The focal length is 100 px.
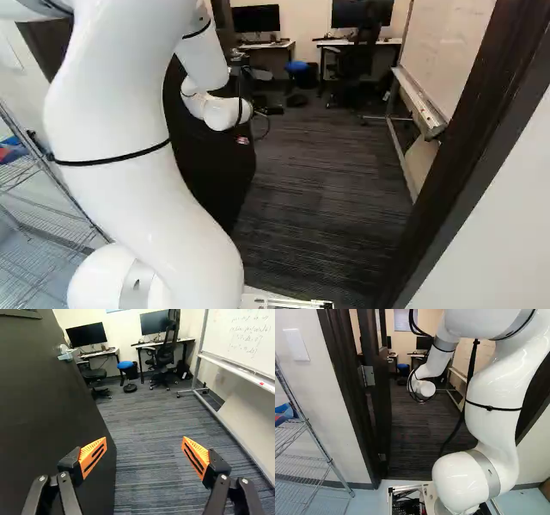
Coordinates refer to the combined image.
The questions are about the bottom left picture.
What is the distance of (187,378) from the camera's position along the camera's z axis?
95.98 inches

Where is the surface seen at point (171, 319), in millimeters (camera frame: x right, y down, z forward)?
(467, -1498, 1545)

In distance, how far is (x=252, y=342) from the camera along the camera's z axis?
2.385ft

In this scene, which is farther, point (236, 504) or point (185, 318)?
point (185, 318)

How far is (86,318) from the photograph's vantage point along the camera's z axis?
2261 millimetres

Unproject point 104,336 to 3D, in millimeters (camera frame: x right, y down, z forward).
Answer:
(-832, -1795, 2277)

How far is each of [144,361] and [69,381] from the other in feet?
8.89

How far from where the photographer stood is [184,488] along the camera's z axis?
849 millimetres

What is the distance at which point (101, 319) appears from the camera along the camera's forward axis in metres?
2.27

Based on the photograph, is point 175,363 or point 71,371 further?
point 175,363

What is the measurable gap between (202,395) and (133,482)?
179.8cm

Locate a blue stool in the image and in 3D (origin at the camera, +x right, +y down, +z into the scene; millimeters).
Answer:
(125, 365), at (-295, -977, 1932)

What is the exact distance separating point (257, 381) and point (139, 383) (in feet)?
7.17

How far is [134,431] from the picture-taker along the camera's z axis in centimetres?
139.7

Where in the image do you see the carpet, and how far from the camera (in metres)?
(148, 437), 1.290 metres

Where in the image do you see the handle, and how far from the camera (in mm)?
[65,353], 499 mm

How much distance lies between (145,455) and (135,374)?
230.8cm

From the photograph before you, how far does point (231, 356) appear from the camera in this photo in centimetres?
94.5

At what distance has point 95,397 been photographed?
7.494 ft

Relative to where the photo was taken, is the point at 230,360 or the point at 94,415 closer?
the point at 94,415
